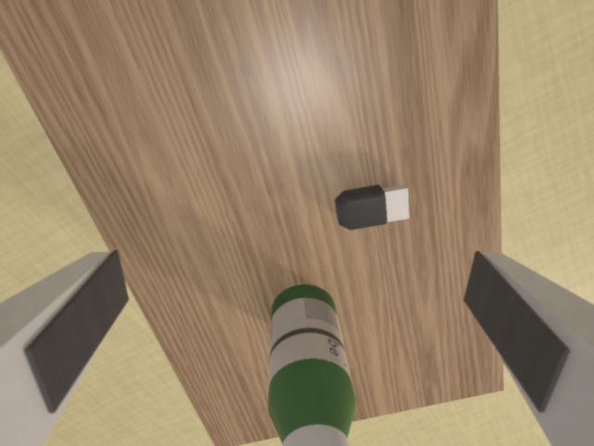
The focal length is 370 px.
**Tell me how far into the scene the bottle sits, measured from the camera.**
17.7 cm.

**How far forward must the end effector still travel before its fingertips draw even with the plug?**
9.4 cm.

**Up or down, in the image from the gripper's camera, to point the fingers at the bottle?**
Down.

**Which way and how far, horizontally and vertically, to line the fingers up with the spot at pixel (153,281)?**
Left 9.1 cm; down 7.3 cm.

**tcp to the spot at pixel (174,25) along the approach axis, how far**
10.7 cm.

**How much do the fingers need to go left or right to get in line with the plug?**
Right 4.2 cm.

